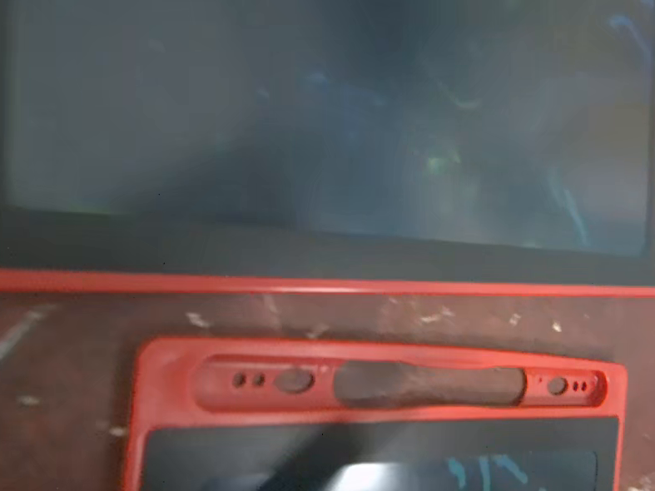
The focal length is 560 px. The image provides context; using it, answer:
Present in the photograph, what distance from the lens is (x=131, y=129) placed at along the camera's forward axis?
0.331 ft

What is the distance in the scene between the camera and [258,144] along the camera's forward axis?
111mm

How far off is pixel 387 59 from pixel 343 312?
0.053 meters

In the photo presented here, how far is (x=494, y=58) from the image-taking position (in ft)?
0.466

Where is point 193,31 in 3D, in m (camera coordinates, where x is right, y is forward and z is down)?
(-0.024, 0.106, -0.036)

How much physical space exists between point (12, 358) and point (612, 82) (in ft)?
0.545

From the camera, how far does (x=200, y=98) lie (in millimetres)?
107

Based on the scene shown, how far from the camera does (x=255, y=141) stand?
111 mm

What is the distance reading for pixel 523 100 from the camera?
0.146m

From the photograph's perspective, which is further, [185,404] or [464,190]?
[464,190]

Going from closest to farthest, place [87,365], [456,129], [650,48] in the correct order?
1. [87,365]
2. [456,129]
3. [650,48]

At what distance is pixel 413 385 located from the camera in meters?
0.131

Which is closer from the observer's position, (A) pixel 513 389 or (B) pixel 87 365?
(B) pixel 87 365

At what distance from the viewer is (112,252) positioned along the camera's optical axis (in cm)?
9.8

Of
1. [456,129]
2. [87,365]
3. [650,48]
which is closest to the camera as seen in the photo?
[87,365]

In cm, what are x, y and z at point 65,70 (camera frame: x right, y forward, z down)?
(-4.2, 9.6, -2.6)

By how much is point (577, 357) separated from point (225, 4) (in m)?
0.129

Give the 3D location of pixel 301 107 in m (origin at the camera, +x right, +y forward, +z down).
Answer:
(-0.005, 0.116, -0.026)

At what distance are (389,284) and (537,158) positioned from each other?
0.057m

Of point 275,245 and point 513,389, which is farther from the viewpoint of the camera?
point 513,389

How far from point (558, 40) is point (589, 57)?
0.045ft

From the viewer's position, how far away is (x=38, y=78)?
9.5 centimetres

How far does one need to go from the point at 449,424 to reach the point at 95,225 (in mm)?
89
